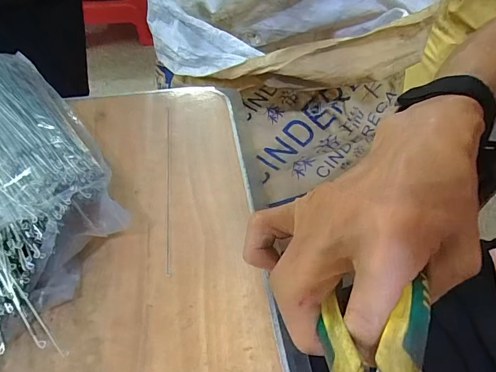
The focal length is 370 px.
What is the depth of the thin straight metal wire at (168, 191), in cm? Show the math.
Opposite edges: (168, 108), (167, 276)
Actual size ≈ 13.8 cm
Apparent size = sqrt((168 - 167)^2 + (276 - 108)^2) = 168 px
Depth = focal length * actual size / apparent size = 370 * 13.8 / 168 = 30.4 cm
